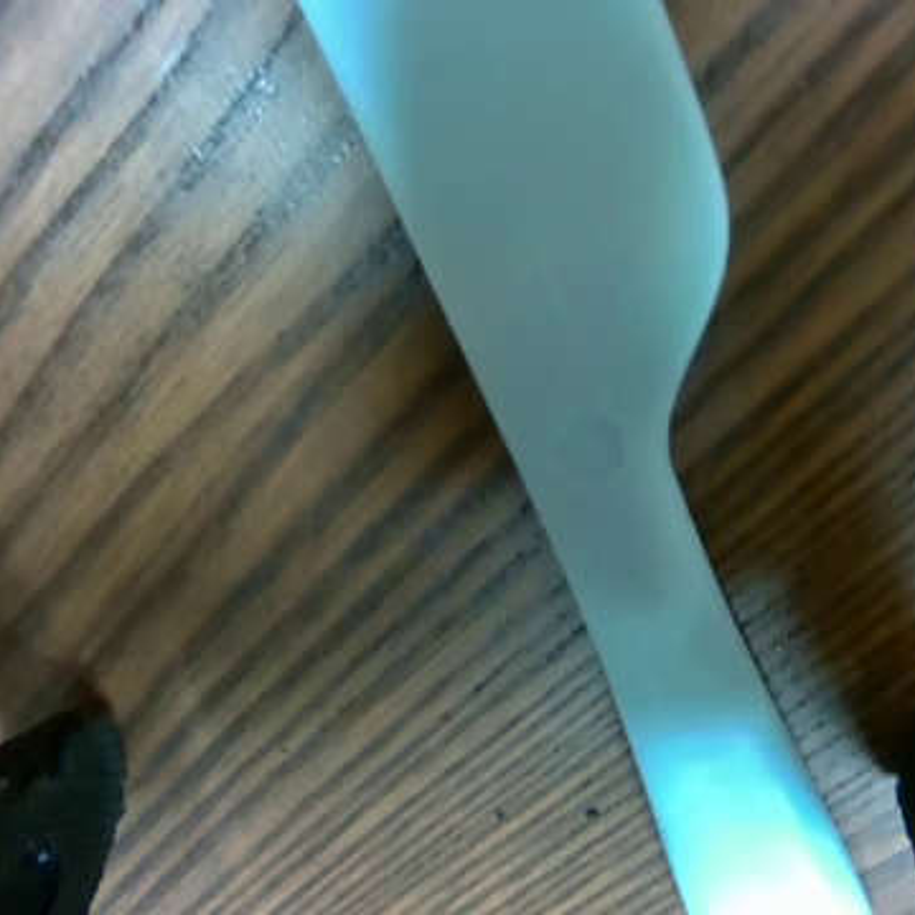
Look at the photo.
<question>How do I reposition the tool tip sideways and up or down so it's aimed at the white plastic utensil @ <519, 97> in inches? Return JSON. Use signs: + is right and up.</question>
<answer>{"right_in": 0.1, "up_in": 2.7}</answer>
